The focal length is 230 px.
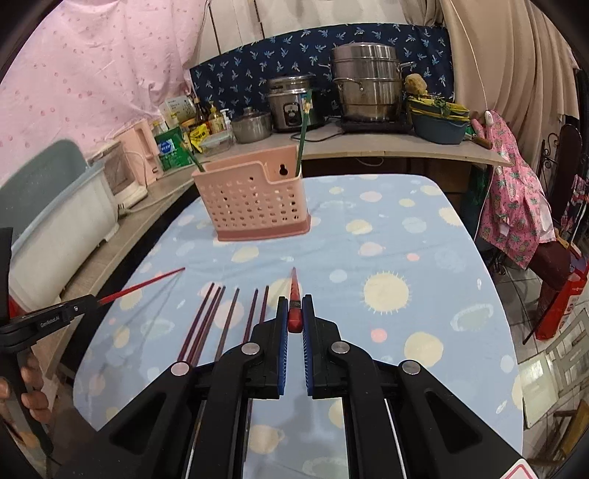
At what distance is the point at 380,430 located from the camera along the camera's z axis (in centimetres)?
3.8

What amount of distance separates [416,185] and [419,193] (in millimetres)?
48

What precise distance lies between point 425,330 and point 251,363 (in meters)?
0.23

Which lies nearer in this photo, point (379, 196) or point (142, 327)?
point (142, 327)

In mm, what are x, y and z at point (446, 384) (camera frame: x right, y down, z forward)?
(158, 143, 168)

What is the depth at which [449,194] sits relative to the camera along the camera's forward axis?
2.403ft

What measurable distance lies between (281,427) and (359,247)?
0.28 m

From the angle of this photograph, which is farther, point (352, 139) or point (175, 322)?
point (352, 139)

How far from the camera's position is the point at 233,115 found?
116.8 cm

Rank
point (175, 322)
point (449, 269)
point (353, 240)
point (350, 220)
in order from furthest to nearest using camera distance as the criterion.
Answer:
point (350, 220) → point (353, 240) → point (175, 322) → point (449, 269)

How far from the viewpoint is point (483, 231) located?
0.70m

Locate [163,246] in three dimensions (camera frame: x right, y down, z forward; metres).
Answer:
(-0.306, -0.002, 0.467)

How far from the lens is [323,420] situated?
0.18 meters

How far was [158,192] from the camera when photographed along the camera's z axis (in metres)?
0.59

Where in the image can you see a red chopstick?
[293, 295]

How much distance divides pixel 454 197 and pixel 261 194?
0.80 meters

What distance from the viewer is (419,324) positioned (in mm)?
232

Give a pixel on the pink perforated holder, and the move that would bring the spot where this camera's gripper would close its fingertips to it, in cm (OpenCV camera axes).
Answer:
(254, 198), offset (-7.0, -11.7, 23.8)

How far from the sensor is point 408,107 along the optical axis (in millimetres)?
750
